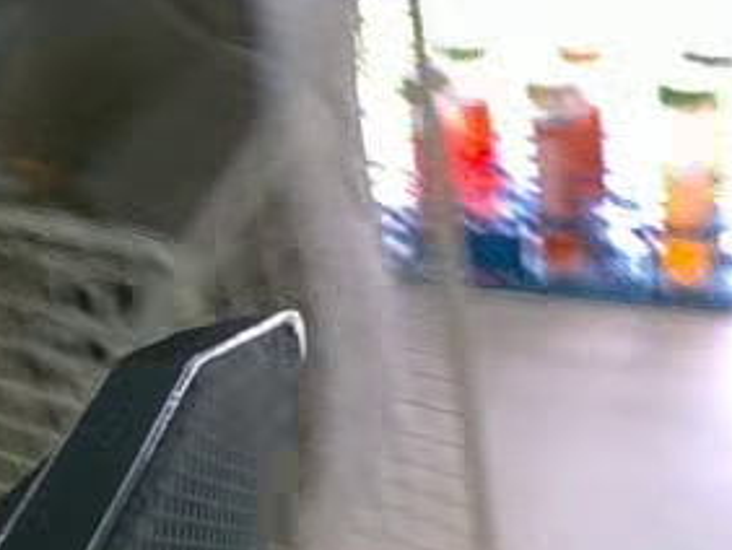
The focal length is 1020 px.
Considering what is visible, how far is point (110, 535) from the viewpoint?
0.07 metres

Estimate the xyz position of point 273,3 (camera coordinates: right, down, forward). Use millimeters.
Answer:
(-18, -56, 219)

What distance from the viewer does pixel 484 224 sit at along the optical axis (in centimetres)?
59.1

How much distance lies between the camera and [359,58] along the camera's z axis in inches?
9.40

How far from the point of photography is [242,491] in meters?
0.09

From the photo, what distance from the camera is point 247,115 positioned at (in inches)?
8.75

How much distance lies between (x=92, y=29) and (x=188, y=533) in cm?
15.4

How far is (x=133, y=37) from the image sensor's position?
210 mm

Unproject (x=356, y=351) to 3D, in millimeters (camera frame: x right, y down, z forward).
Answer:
(-2, 18, 248)

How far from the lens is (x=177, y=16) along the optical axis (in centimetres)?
21.1

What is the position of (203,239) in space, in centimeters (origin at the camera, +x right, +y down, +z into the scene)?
(-3.2, -0.7, 21.6)

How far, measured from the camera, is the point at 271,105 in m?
0.22

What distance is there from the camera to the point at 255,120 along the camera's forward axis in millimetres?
222
